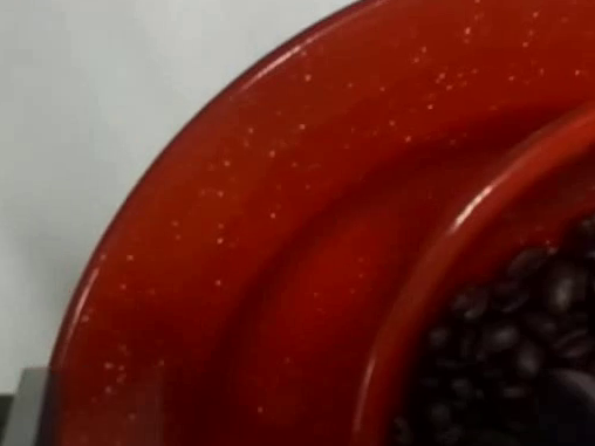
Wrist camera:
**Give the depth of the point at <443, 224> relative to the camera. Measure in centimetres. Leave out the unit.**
17.4

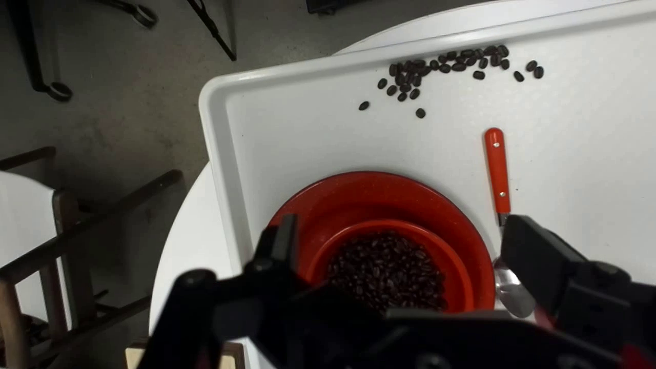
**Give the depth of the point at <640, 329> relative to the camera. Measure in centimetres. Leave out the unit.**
11.4

